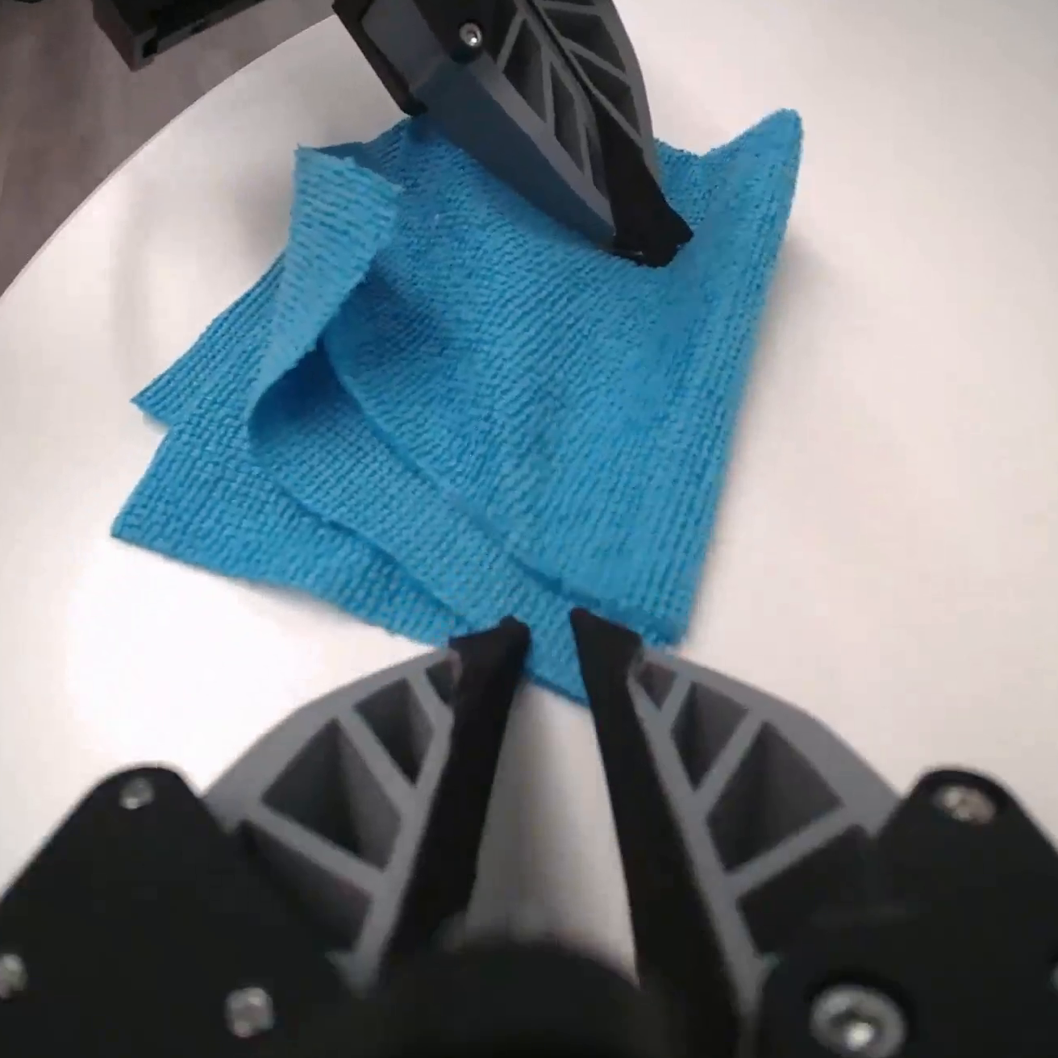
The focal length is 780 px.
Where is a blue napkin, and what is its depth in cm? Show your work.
Location: (460, 418)
Opposite edges: (242, 297), (735, 416)
Size in the image = sqrt((735 - 242)**2 + (416 - 297)**2) = 507 px
Actual size ~ 10.8 cm
Distance from the camera = focal length * actual size / size in the image = 780 * 10.8 / 507 = 16.6 cm
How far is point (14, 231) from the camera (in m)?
1.393
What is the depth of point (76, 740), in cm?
11.1
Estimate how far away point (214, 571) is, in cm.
13.2
